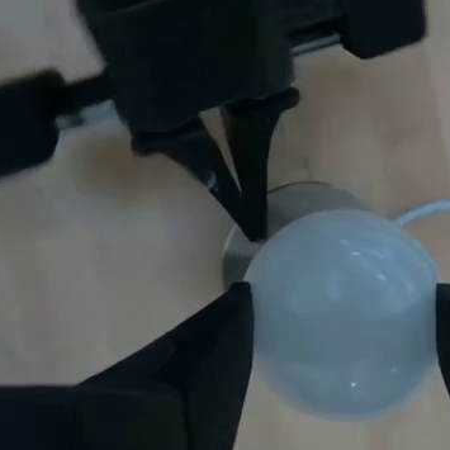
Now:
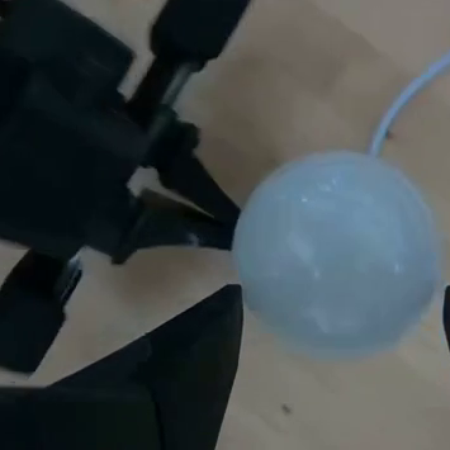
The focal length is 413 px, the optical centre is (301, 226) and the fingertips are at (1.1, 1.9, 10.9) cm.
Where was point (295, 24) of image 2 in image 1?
[403, 78]
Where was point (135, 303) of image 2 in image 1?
[86, 197]
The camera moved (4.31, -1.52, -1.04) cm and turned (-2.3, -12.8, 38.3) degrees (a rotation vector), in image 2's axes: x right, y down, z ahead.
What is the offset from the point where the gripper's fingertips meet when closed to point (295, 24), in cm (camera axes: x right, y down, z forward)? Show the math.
Same point in image 1: (403, 78)
Lens distortion: small
Corrected for the turn = (403, 78) rotated by (2.3, 12.8, -38.3) degrees = (371, -13)
Disparity in x = 371 − 295 = 76 px
Pixels from centre = 371 − 301 = 70 px
Depth = (focal length × move right − pixels from centre × move ahead) / disparity = (413 × 4.31 − 70 × (-1.04)) / 76 = (1780.03 − (-72.8)) / 76 = 1852.83 / 76 = 24.4 cm
Right of the camera = (x − centre x) × depth / focal length = (295 − 301) × 24.4 / 413 = -0.4 cm
Down from the camera = (y − centre y) × depth / focal length = (24 − 226) × 24.4 / 413 = -11.9 cm
Offset = (right, down, depth) − fingertips = (-0.4, -11.9, 24.4) − (1.1, 1.9, 10.9) = (-1.5, -13.8, 13.5) cm
Between the fingers? no
